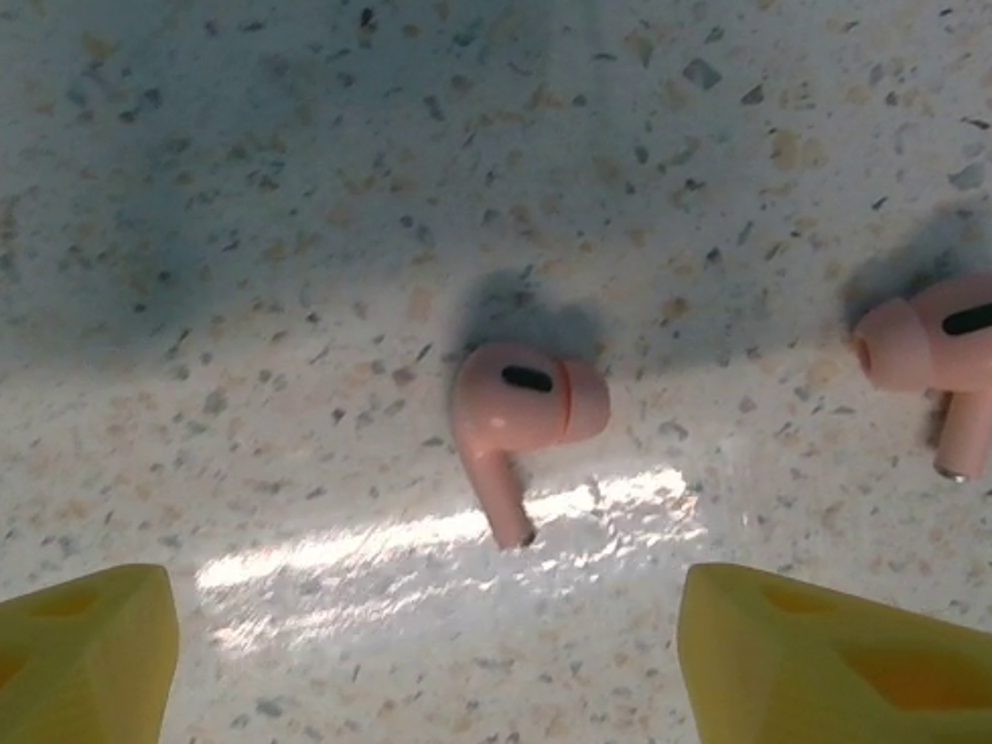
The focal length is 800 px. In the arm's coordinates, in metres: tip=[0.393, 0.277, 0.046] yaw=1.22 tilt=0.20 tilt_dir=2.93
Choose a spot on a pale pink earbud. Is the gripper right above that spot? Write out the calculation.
Pale pink earbud: pixel (522, 402)
Spot straight below the gripper: (430, 480)
Error right in the picture ≈ 0.012 m
Error up in the picture ≈ 0.019 m
Picture right, in the arm's axes = (cos(yaw), sin(yaw)) = (cos(1.22), sin(1.22)) = (0.344, 0.939)
Picture up, in the arm's axes = (-sin(yaw), cos(yaw)) = (-0.939, 0.344)
Move = error right · picture right + error up · picture up = 0.012 · (0.344, 0.939) + 0.019 · (-0.939, 0.344) = (-0.014, 0.018) m
Goal = tip + move = (0.393, 0.277) + (-0.014, 0.018) = (0.379, 0.295) m
Distance to move = √((-0.014)² + 0.018²) = 0.023 m
Lined up (within 0.02 m)? 0.023 ≥ 0.02, so no
